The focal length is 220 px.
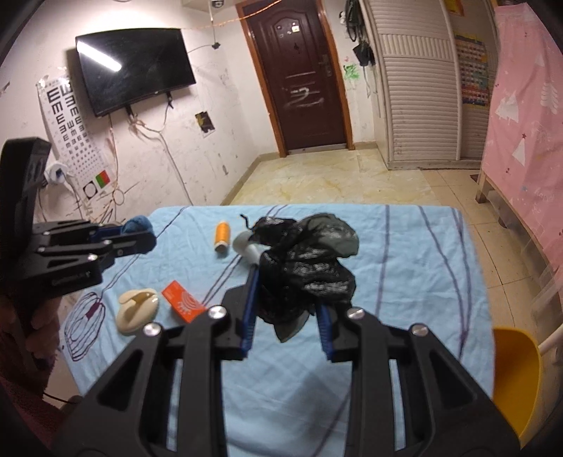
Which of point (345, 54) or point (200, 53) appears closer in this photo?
point (200, 53)

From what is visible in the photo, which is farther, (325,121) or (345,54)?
(325,121)

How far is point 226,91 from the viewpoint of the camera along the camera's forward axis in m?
1.934

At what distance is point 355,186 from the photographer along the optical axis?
1718 mm

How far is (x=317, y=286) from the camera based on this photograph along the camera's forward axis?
91mm

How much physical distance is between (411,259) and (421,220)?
0.212 feet

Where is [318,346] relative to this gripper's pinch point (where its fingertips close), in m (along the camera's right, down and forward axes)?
(0.026, 0.064, 0.024)

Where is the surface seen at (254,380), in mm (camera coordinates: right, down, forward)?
(-24, 127, 137)

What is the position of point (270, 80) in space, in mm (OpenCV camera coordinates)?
(-160, -1590, 2066)

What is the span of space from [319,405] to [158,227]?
1.298 feet

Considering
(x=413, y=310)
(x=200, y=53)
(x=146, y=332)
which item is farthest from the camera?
(x=200, y=53)

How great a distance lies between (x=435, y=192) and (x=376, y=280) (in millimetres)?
1643

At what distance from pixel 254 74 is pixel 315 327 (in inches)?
100.16

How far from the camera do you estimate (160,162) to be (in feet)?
3.939

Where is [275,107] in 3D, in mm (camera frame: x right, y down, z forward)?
(-111, -1317, 2258)

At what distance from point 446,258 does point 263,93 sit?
8.126 ft

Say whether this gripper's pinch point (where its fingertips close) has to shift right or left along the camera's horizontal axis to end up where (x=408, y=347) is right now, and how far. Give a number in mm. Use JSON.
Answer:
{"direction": "right", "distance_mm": 43}

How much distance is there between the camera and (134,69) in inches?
31.45

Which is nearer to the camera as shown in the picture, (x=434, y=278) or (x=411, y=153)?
(x=434, y=278)

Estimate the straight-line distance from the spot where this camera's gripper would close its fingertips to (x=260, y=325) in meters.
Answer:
0.081

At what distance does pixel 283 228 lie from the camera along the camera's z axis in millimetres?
116

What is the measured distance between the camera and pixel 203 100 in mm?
1593

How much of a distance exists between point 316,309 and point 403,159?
2016 millimetres

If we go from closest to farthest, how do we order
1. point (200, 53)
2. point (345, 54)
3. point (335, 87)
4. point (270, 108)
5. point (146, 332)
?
point (146, 332)
point (200, 53)
point (345, 54)
point (335, 87)
point (270, 108)

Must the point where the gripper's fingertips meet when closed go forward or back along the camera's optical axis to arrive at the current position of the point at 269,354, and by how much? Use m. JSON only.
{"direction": "forward", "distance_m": 0.026}

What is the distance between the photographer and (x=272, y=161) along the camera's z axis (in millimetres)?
2547

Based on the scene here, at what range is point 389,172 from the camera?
69.11 inches
